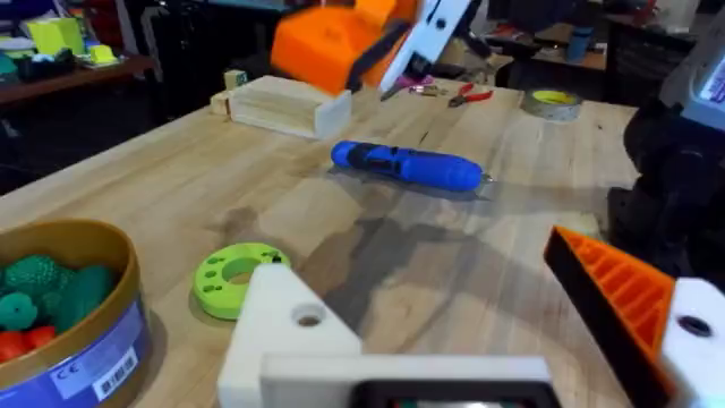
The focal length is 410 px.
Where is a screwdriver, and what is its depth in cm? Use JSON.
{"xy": [438, 170], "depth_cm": 52.5}
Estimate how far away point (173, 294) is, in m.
0.386
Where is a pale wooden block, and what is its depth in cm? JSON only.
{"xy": [278, 103], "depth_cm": 69.7}
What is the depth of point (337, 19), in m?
0.218
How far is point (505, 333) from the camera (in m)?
0.355
